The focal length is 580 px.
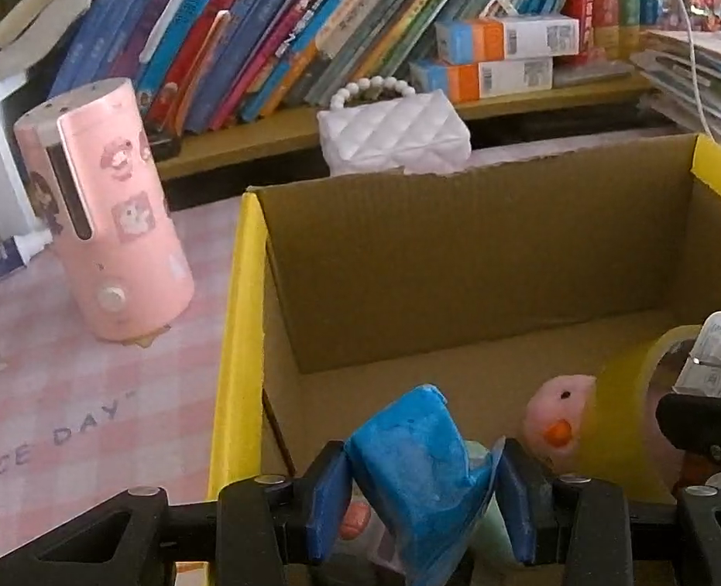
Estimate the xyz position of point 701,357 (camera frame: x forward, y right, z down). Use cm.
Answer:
(16.1, 10.8, 2.0)

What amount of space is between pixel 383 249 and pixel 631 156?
5.30 inches

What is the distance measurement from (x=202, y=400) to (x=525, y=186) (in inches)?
8.37

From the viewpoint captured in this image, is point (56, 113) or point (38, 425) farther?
point (38, 425)

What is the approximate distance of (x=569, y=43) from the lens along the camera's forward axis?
550mm

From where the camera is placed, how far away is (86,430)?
31.6 cm

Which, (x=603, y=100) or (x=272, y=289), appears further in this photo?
(x=603, y=100)

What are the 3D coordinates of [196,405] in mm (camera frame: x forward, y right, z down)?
(321, -96, 64)

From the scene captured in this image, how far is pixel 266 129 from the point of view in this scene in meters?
0.57

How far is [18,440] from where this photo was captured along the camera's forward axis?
31.5 centimetres

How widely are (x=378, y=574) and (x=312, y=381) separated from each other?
0.492 feet

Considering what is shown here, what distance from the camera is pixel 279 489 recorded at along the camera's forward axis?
0.324ft

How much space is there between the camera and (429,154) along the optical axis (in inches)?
18.98

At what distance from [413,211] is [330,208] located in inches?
1.55

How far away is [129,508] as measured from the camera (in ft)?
0.28

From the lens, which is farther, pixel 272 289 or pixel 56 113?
pixel 56 113

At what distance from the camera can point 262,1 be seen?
527mm

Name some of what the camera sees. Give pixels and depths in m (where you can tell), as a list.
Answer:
- tape roll (626,422)
- pink duck toy (557,414): 0.222 m
- blue packet (420,497): 0.131 m
